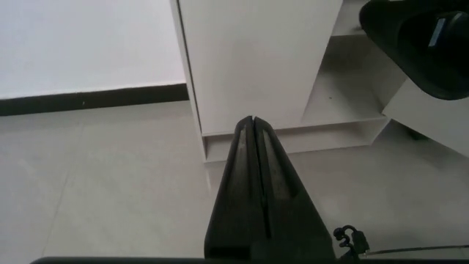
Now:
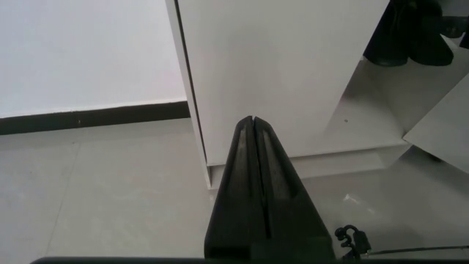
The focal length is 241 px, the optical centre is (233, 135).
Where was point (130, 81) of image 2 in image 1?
[132, 64]
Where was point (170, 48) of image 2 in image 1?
[169, 31]
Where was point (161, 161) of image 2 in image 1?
[161, 139]
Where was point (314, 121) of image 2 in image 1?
[299, 95]
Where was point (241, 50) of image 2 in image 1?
[231, 22]
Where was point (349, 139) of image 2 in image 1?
[333, 115]
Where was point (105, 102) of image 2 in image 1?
[109, 84]
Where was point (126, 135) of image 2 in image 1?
[128, 116]
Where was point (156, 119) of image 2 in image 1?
[156, 102]
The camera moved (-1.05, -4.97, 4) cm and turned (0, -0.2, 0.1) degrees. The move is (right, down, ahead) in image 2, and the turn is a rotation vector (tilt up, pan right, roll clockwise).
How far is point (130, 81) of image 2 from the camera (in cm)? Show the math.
Same point in image 1: (132, 64)
Lens distortion: small
With the camera's turn undone = (132, 64) rotated by (0, 0.2, -0.1) degrees = (133, 64)
Parallax in y = 64 - 81 = -17 px
Pixels from centre = 64 - 135 = -71 px
Depth = (focal length * move down - pixels from centre * move ahead) / parallax = (241 * (-4.97) - (-71) * 4) / (-17) = (-1197.77 - (-284)) / (-17) = -913.77 / (-17) = 53.8 cm
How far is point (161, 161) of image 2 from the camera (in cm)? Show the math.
Same point in image 1: (161, 139)
Lens distortion: small
With the camera's turn undone = (161, 139) rotated by (0, 0.2, -0.1) degrees = (162, 139)
Parallax in y = 139 - 161 = -22 px
Pixels from centre = 139 - 135 = 4 px
Depth = (focal length * move down - pixels from centre * move ahead) / parallax = (241 * (-4.97) - 4 * 4) / (-22) = (-1197.77 - 16) / (-22) = -1213.77 / (-22) = 55.2 cm
